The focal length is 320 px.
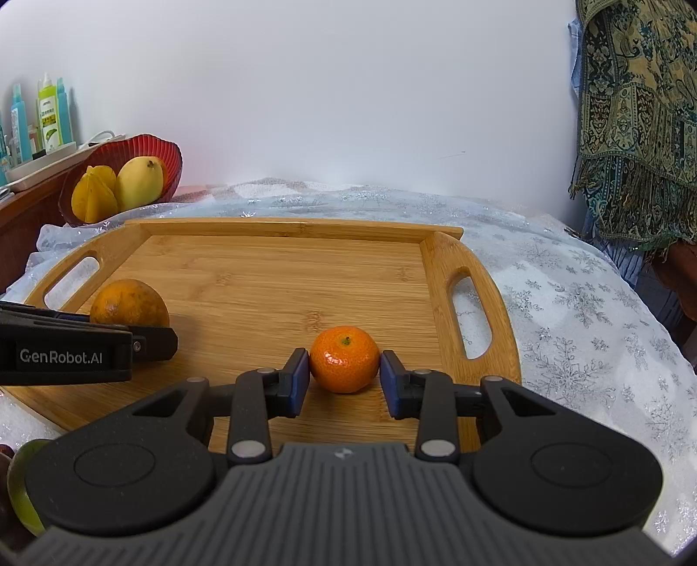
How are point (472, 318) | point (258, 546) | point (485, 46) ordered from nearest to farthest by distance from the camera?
1. point (258, 546)
2. point (472, 318)
3. point (485, 46)

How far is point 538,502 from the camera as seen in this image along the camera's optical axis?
3.7 centimetres

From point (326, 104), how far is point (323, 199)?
0.708ft

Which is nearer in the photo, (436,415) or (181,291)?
(436,415)

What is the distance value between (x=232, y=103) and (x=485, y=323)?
0.574 m

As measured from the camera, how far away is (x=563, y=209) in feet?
1.846

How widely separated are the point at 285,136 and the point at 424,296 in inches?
17.90

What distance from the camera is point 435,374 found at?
0.098 m

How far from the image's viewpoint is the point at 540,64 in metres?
0.419

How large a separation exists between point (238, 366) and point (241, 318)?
0.044m

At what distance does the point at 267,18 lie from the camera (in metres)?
0.433

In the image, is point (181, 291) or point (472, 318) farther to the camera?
point (181, 291)

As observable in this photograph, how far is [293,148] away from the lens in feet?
1.871

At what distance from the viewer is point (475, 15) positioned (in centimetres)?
39.2

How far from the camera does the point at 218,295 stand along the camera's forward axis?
0.790 feet

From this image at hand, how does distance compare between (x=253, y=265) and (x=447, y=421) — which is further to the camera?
(x=253, y=265)

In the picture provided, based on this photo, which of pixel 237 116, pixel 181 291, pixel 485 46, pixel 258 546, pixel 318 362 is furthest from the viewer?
pixel 237 116

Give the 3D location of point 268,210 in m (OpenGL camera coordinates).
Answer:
(-0.095, 0.082, -0.387)

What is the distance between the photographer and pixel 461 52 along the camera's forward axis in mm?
438

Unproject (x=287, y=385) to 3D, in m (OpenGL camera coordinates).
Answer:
(-0.019, -0.036, -0.103)

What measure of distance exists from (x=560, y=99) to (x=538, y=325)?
0.504 m

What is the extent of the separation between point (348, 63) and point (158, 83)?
39.4cm

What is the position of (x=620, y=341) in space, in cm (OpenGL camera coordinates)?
(24.6, -5.7, -20.8)
